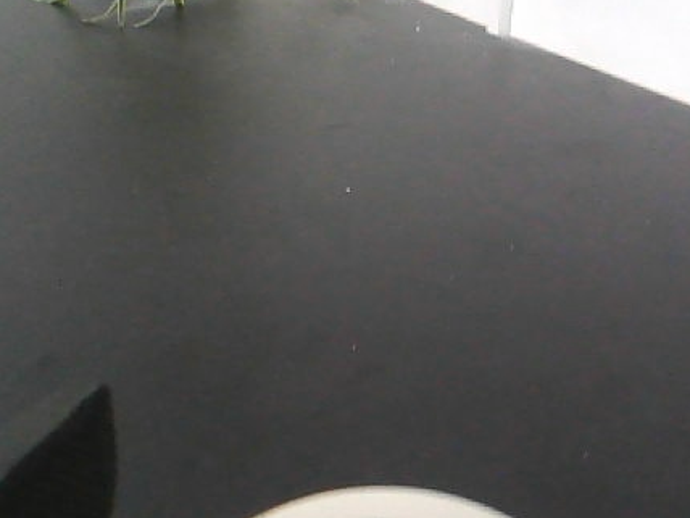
<question>Say the depth of the surface at 347,465. Measure in cm. Answer in JSON.</question>
<answer>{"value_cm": 27.7}</answer>
<question>Please verify whether the lens is less than 100 cm from the surface at 95,162. Answer in JSON.</question>
<answer>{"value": true}</answer>
<question>How long would a straight line from the surface at 347,465 to the surface at 576,42 be in cm? Answer in JSON.</question>
<answer>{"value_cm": 62.2}</answer>
<question>in the picture how much farther away the surface at 576,42 is than the surface at 68,488
Measure in cm. Answer in JSON.</question>
<answer>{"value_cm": 67.2}</answer>
<question>Camera-to-surface at 668,465 range in cm? Answer in JSON.</question>
<answer>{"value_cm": 27.7}</answer>
<question>Now determine: the surface at 310,213 or the surface at 503,494, which is farther from the camera? Answer in JSON.</question>
<answer>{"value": "surface at 310,213"}</answer>
<question>Give the 3D distance separating the surface at 68,488 and the surface at 95,162. Measure in cm. Answer in JSON.</question>
<answer>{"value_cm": 43.6}</answer>
